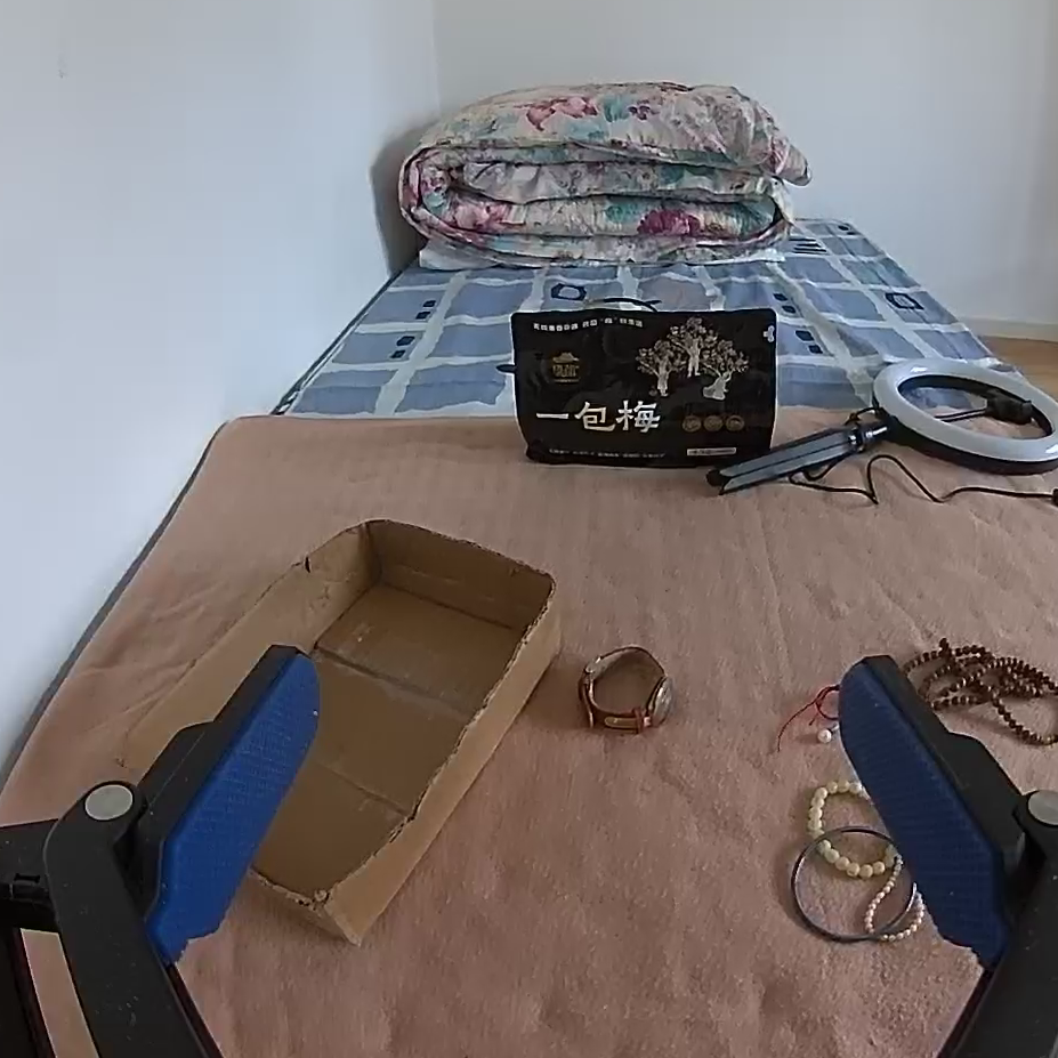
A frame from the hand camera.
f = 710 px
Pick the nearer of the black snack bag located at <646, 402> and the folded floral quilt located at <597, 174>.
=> black snack bag
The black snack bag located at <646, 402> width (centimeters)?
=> 15
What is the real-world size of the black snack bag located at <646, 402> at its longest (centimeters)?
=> 24
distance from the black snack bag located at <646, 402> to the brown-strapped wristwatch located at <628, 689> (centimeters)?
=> 28
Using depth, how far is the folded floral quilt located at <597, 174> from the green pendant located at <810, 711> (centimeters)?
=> 103
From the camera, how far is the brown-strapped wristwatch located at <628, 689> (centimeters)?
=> 44
